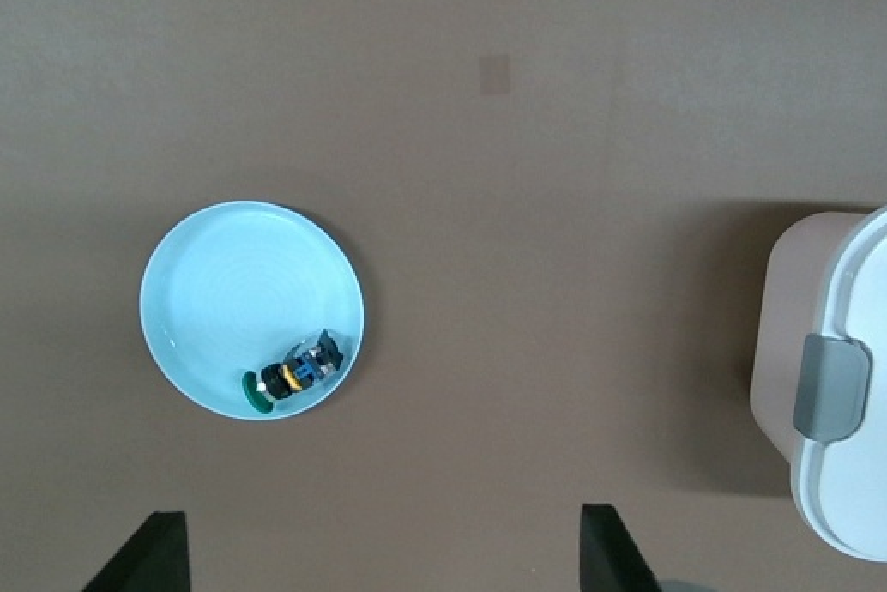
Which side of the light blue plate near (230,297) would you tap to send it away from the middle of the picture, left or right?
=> right
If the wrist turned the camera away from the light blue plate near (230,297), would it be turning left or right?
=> right
